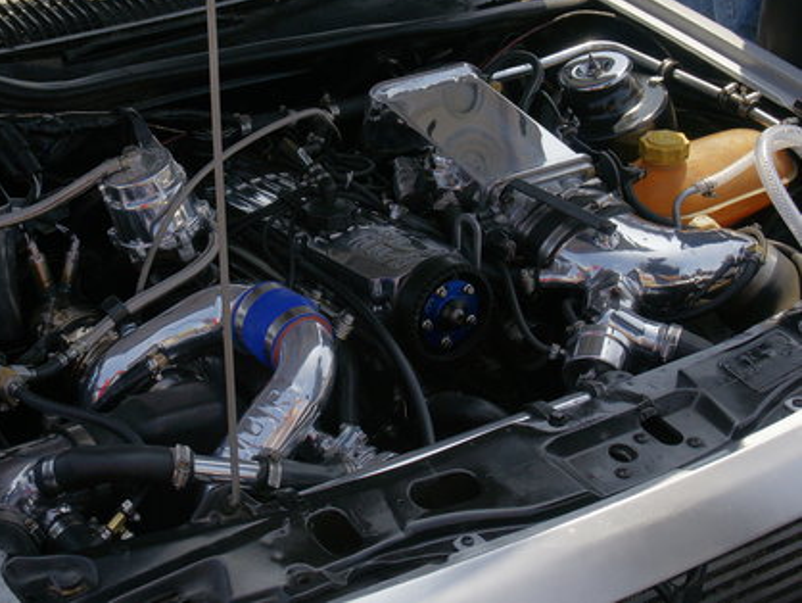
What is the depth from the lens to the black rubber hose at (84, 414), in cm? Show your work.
Edge pixels: (13, 393), (141, 438)
True size across the line of sight ≈ 15.7 cm
Size in pixels = √((141 - 13)² + (438 - 393)²) = 136 px
Focal length ≈ 1810 px
Distance from the camera = focal length × true size / size in pixels = 1810 × 15.7 / 136 = 208.9 cm
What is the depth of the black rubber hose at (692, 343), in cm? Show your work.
Edge pixels: (677, 344), (714, 344)
True size across the line of sight ≈ 4.3 cm
Size in pixels = 714 - 677 = 37 px
Distance from the camera = focal length × true size / size in pixels = 1810 × 4.3 / 37 = 210.4 cm
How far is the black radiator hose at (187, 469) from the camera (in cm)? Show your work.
Edge pixels: (32, 471), (333, 467)
True size across the line of sight ≈ 32.9 cm
Size in pixels = √((333 - 32)² + (471 - 467)²) = 301 px
Distance from the camera = focal length × true size / size in pixels = 1810 × 32.9 / 301 = 197.8 cm
